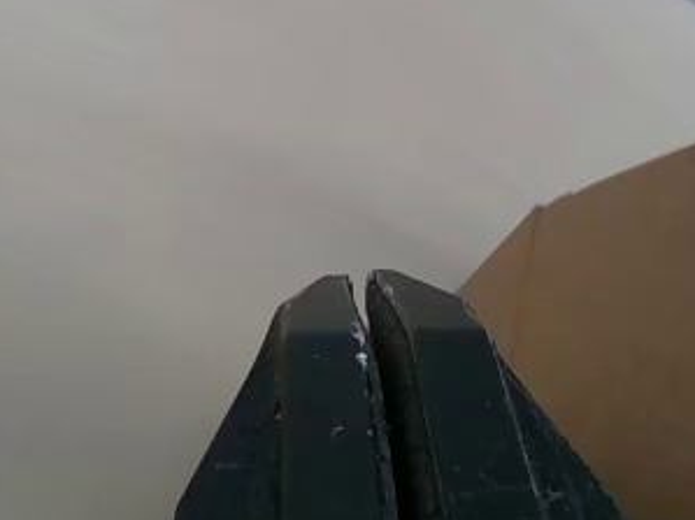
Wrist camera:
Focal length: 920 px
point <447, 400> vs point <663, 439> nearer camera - Point <447, 400>
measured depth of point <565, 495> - 7 cm
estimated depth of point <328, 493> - 6 cm
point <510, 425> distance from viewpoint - 7 cm
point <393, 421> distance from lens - 7 cm
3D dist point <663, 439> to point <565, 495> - 3 cm
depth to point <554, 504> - 6 cm
